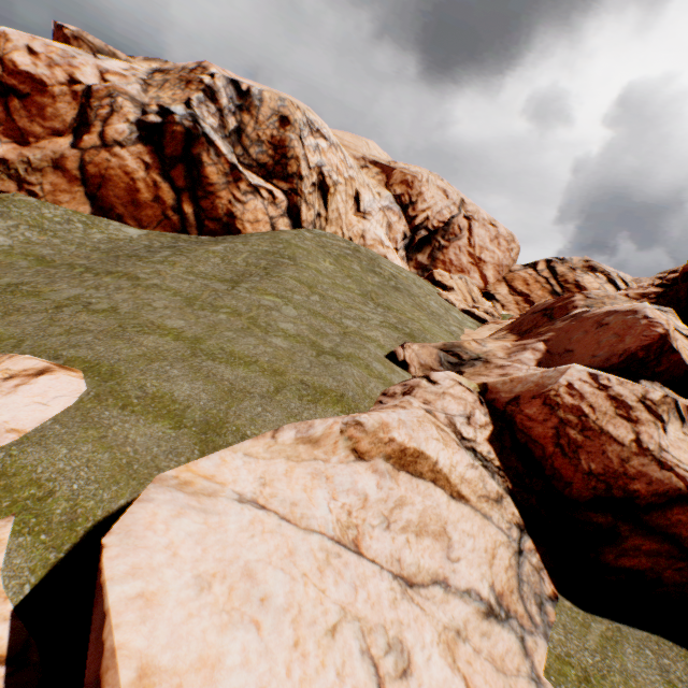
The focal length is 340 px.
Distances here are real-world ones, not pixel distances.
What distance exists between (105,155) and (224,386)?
82.7ft

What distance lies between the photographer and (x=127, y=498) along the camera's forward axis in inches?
235

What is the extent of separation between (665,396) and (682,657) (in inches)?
218

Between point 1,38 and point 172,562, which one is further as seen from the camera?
point 1,38

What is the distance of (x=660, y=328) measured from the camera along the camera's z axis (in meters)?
10.4

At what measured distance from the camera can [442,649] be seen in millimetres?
5293

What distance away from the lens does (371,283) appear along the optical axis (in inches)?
977

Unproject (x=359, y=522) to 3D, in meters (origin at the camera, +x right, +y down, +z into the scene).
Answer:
(0.29, 3.30, 6.35)

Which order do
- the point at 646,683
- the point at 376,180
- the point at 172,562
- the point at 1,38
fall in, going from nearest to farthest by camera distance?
1. the point at 172,562
2. the point at 646,683
3. the point at 1,38
4. the point at 376,180

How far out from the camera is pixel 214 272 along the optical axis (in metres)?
18.7

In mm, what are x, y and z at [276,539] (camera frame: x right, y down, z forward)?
(-1015, 2949, 5199)

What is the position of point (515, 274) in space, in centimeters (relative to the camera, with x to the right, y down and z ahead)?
(2830, -1144, 5678)

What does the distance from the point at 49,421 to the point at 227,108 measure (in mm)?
30863

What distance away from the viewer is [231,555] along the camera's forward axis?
4633mm

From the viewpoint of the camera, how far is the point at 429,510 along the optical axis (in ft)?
23.8

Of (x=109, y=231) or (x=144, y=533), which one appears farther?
(x=109, y=231)

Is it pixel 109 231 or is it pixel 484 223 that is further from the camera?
pixel 484 223

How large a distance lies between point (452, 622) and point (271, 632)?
135 inches

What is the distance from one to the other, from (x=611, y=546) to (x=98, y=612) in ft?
33.1

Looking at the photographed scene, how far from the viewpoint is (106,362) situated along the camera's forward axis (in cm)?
929

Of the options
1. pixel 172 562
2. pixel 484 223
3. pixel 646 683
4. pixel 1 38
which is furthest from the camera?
pixel 484 223

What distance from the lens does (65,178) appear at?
24.1 metres

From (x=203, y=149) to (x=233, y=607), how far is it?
29.9 metres
